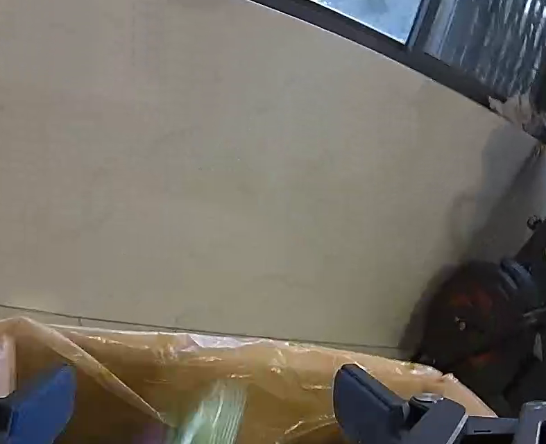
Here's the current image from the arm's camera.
Checking: how far is the beige low wall seen at column 141, row 168 from the cardboard box seen at column 280, row 390?
approx. 1.09m

Checking: how far is the exercise bike seen at column 490, row 320 from the spot at column 150, row 312?
approx. 1.08m

Checking: how far is the spot at column 312, row 28 from the spot at column 442, row 60?
approx. 0.62m

